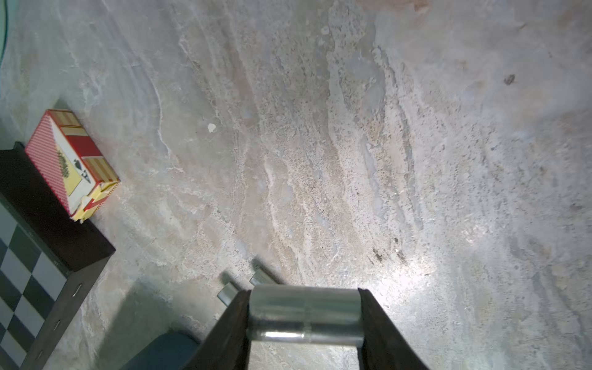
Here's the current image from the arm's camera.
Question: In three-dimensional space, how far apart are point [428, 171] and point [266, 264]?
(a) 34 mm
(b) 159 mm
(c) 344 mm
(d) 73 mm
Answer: (b)

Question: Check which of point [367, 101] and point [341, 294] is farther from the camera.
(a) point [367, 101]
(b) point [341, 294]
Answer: (a)

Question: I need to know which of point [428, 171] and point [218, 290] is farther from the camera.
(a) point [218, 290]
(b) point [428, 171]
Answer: (a)

